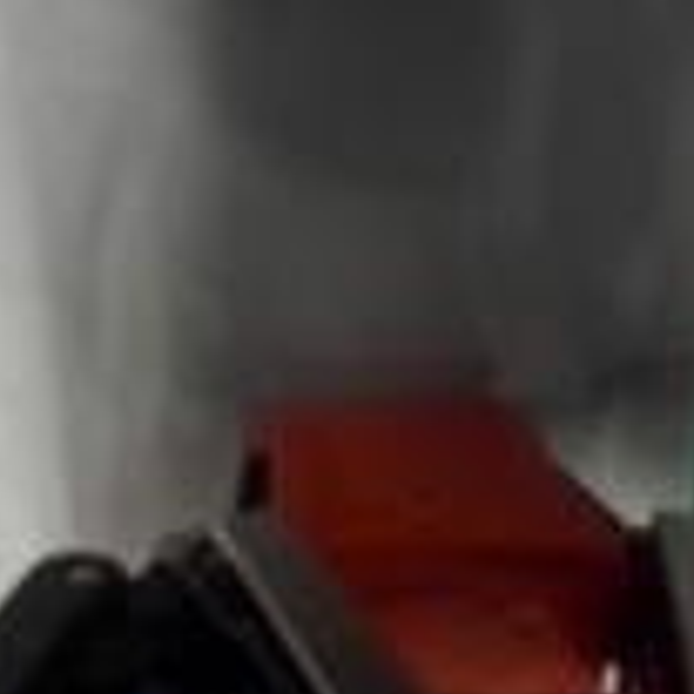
Work out how far pixel [239, 117] is from the camera's viewpoint.
approx. 6.1 inches
Depth reading at pixel [656, 279]?
approx. 6.8 inches
Let me know the depth of pixel [225, 407].
approx. 6.8 inches
